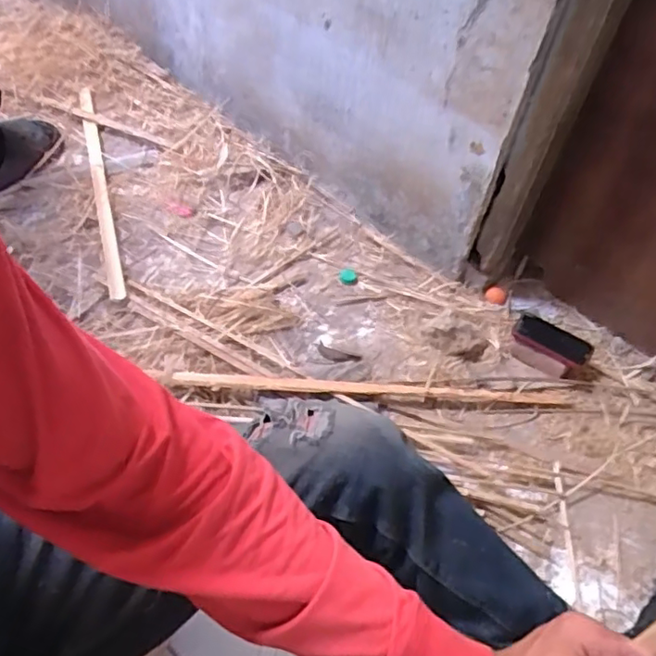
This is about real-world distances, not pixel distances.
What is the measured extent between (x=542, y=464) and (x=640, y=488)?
0.156 meters

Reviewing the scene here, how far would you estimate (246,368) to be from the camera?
39.86 inches

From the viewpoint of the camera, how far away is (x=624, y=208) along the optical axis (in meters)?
1.015

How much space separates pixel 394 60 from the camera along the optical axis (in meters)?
1.053

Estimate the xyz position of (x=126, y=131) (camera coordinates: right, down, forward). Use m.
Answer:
(-0.477, -0.466, 1.429)

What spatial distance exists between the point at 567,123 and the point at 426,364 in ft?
1.457

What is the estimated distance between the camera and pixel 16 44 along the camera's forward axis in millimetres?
1482

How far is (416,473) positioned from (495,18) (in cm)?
65.0

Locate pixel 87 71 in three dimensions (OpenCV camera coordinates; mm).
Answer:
(-616, -656, 1545)

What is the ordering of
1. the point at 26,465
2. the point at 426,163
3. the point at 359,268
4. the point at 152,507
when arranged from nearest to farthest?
the point at 26,465 → the point at 152,507 → the point at 426,163 → the point at 359,268

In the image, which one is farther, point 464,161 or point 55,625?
point 464,161

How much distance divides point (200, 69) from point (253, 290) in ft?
2.116

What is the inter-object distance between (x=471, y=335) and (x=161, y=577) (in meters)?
0.785

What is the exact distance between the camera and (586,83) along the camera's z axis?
2.747 feet

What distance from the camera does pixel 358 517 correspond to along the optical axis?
584 millimetres

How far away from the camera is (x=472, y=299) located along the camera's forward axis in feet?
3.827

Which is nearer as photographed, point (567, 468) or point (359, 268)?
point (567, 468)

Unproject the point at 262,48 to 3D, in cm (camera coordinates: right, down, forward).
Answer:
(-13.9, -59.2, 128.0)

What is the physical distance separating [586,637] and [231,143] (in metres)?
1.241

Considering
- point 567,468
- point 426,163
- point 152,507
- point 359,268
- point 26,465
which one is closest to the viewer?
point 26,465

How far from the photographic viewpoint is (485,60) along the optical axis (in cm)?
90.1

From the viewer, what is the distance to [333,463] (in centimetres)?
57.6
